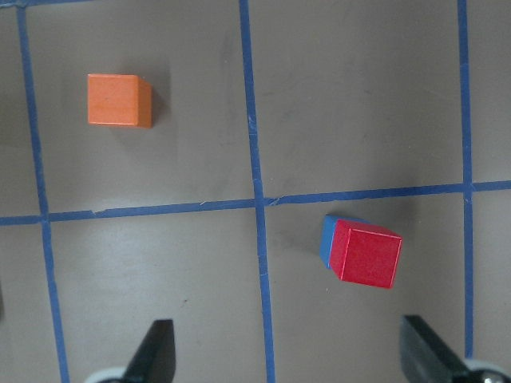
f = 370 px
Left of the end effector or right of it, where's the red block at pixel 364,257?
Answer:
right
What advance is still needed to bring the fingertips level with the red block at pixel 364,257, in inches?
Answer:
6.6 in
